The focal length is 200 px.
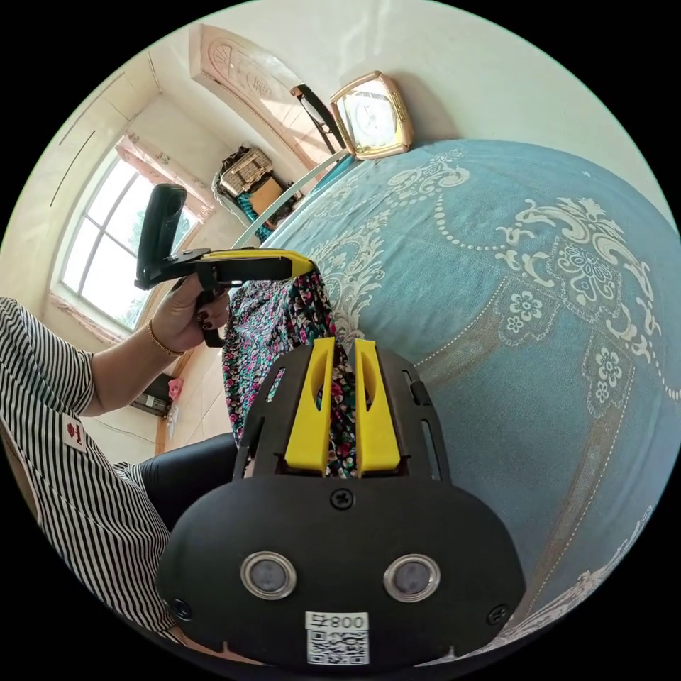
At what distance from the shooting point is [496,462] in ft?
0.357

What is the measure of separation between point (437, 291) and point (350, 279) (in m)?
0.144

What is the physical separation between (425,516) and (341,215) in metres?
0.555

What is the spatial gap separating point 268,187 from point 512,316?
2.291 meters

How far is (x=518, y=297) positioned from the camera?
14.7 cm

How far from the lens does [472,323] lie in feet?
0.553

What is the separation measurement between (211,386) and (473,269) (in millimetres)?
2172

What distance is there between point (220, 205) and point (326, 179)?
2.086 metres

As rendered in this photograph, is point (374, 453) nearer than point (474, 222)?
Yes

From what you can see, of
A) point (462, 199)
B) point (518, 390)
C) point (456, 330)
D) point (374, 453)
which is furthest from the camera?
point (462, 199)

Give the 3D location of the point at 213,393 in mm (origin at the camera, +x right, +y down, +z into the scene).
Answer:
(-1209, 416, 1631)

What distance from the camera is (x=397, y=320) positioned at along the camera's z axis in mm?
221

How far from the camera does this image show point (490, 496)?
0.098m

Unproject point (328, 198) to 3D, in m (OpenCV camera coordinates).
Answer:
(-0.048, -0.524, 0.577)

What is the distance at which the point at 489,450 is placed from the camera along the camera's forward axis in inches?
4.60

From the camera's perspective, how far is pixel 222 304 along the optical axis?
0.198 m

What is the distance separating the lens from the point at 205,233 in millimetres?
1930

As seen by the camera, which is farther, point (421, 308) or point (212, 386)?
point (212, 386)

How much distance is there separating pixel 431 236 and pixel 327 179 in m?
0.740

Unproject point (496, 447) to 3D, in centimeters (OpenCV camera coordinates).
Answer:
(11.9, 7.5, 11.4)

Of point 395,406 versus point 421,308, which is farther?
point 421,308

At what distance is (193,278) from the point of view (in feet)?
0.497

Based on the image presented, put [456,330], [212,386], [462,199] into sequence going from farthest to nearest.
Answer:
[212,386] → [462,199] → [456,330]
